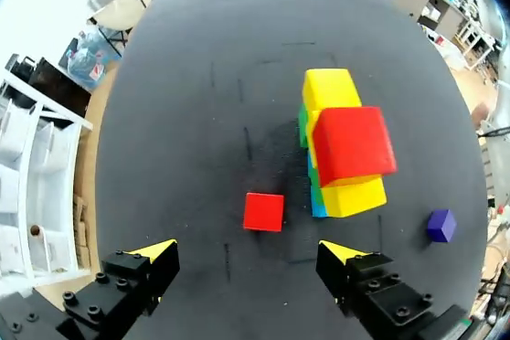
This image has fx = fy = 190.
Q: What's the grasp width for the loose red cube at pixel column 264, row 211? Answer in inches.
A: about 1.2 in
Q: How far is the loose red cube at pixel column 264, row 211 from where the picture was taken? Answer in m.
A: about 0.153 m
